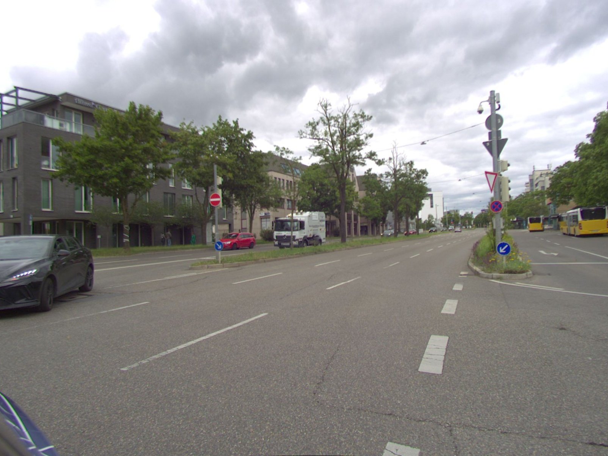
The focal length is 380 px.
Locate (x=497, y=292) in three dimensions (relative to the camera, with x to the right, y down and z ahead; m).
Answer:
(4.57, 1.49, 8.79)

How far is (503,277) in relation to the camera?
11200 mm

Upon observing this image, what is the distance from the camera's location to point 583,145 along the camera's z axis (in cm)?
4537

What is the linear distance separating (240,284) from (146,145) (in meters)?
17.5

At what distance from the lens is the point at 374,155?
93.9 feet

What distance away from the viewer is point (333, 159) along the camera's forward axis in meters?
28.4

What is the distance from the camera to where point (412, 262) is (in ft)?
59.3

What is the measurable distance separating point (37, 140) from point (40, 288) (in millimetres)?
31329

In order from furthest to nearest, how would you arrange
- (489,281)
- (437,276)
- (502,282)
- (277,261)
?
(277,261)
(437,276)
(489,281)
(502,282)

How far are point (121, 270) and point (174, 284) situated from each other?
625 cm

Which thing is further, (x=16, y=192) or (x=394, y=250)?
(x=16, y=192)

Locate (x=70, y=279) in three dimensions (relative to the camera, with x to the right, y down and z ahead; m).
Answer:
(-5.44, 1.18, 9.05)

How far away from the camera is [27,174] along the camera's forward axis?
1252 inches

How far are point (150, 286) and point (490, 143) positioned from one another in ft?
39.5

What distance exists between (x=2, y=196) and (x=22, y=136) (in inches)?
235

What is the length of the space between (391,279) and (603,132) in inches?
1613

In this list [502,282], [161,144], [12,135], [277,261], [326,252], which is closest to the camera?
[502,282]

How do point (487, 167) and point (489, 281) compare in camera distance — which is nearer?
point (489, 281)

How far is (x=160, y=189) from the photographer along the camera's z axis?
142 feet

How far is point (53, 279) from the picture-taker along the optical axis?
813 centimetres

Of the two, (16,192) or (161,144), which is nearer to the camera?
(161,144)

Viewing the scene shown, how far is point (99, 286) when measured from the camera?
1054cm

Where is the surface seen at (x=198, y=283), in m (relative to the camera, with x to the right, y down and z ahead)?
(-3.01, 1.55, 11.02)
